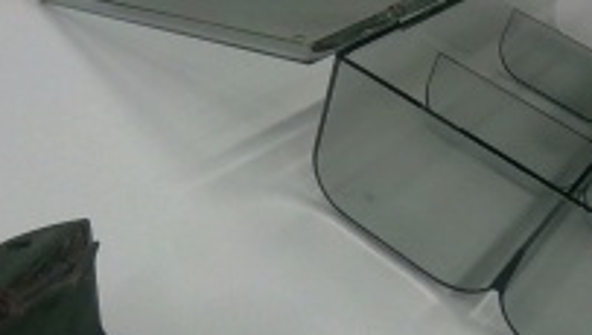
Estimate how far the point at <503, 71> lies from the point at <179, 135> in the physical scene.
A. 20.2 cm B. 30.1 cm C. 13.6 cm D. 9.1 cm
C
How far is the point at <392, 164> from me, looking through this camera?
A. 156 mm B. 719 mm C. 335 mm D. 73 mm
A
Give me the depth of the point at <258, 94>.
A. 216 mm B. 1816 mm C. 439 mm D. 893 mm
A
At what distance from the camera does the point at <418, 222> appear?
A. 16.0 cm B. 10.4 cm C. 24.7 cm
A
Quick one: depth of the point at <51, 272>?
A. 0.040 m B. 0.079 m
B
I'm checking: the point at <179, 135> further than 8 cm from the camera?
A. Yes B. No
A
